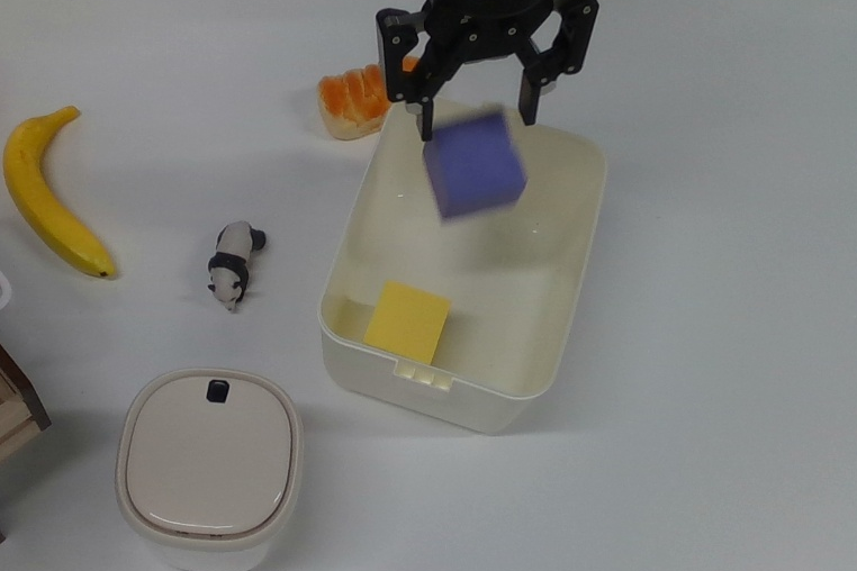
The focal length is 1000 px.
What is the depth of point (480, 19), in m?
0.640
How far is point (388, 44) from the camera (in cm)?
64.2
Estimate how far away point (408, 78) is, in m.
0.682
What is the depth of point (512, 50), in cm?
66.5
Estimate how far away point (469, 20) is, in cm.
63.9
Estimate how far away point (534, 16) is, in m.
0.645
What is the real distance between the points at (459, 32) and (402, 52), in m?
0.039
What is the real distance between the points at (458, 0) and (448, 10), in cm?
2.4
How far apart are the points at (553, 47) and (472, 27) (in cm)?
8.4
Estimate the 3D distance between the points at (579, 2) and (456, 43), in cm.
8.3
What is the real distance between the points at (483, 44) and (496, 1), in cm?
5.8
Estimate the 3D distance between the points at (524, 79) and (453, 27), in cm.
9.0
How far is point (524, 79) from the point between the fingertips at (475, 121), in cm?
4.6
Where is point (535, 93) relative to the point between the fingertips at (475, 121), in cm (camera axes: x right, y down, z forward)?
3.8, -1.5, -2.8
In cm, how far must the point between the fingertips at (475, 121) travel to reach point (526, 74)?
5.0
